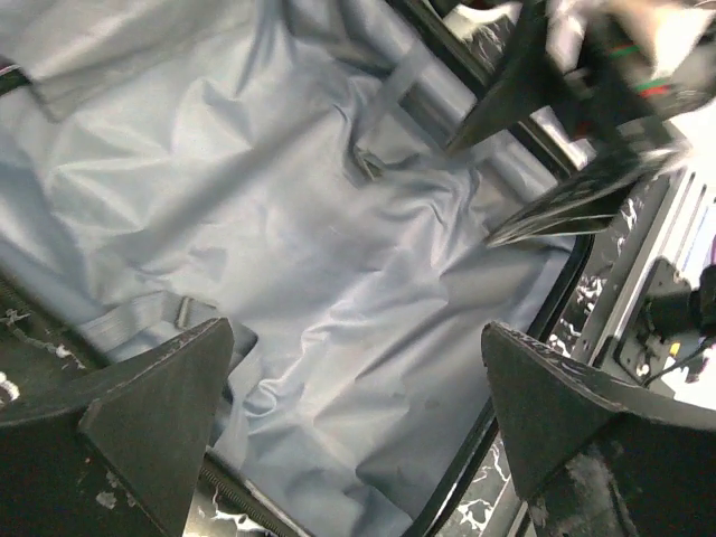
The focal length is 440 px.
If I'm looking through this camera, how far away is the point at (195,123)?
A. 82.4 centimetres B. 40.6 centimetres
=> B.
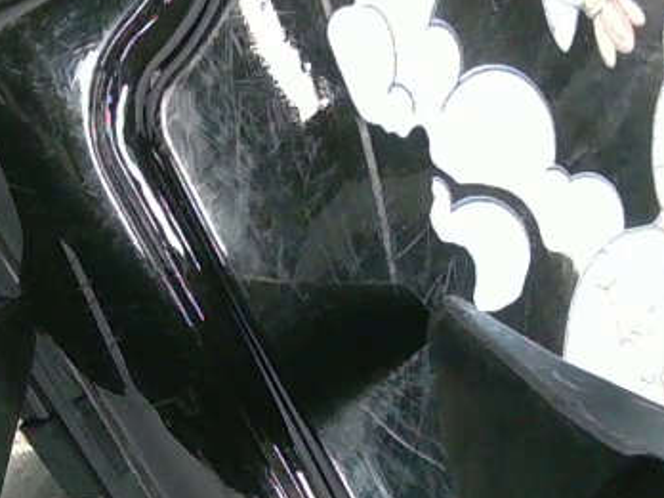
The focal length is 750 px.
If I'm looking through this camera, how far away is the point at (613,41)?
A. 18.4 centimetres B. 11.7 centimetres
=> A.
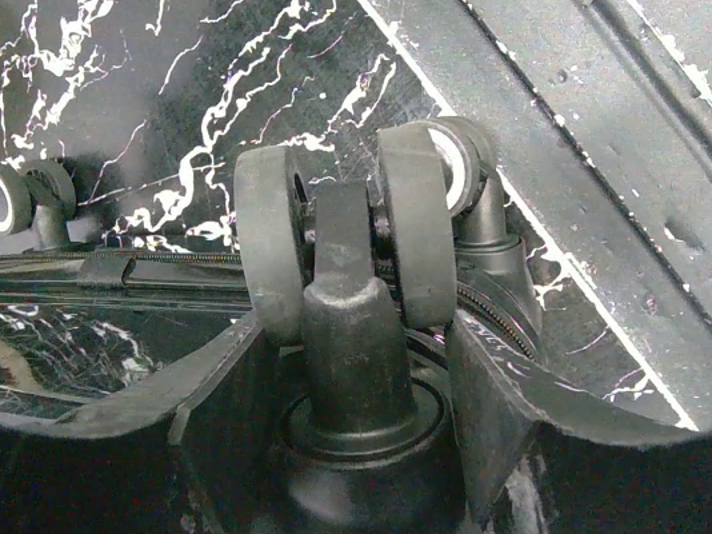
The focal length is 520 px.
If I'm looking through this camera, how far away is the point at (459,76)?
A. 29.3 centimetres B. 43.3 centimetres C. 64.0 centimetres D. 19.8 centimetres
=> A.
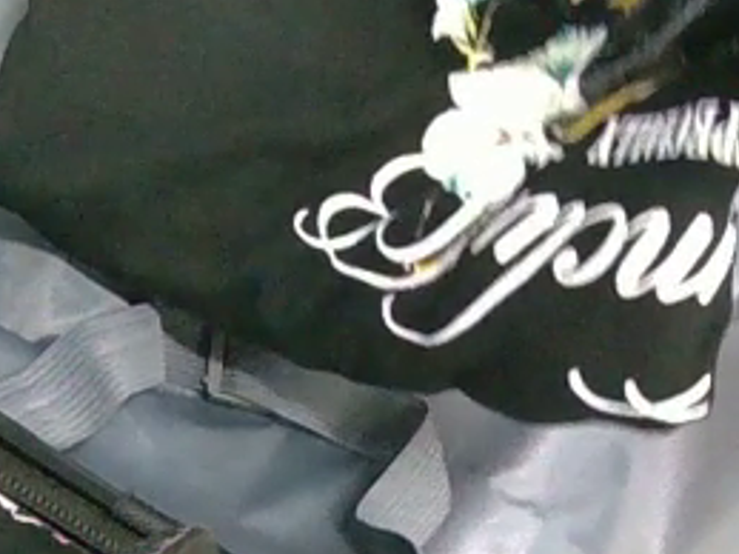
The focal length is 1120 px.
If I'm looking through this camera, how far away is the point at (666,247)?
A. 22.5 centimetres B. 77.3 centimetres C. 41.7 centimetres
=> A.
